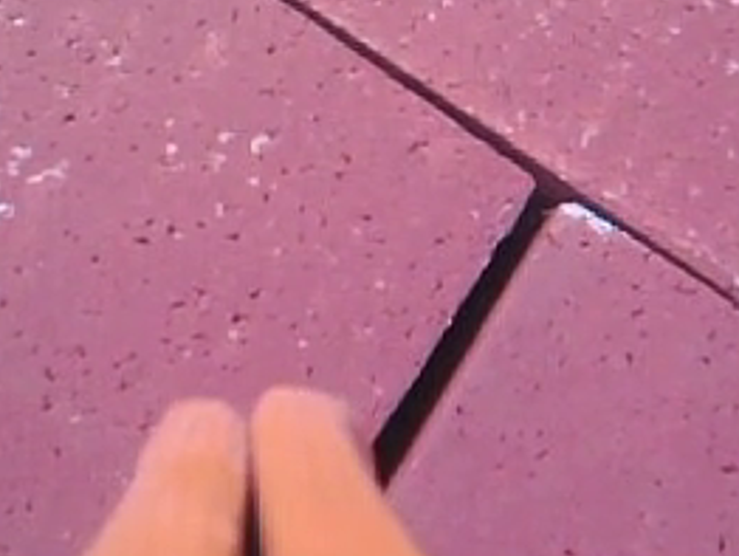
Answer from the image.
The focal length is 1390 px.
> Tell me how far into the scene the point at (97, 348) sits, measured from the camera. [mm]
251
> Depth reading at the point at (430, 162) (mm)?
272
> Find the depth of the point at (212, 162). [mm]
262
> Depth of the point at (60, 317) from the viewer (mm)?
251
> Determine whether the point at (607, 21) is located at a distance greater than 500 millimeters from the camera. (yes/no)
no
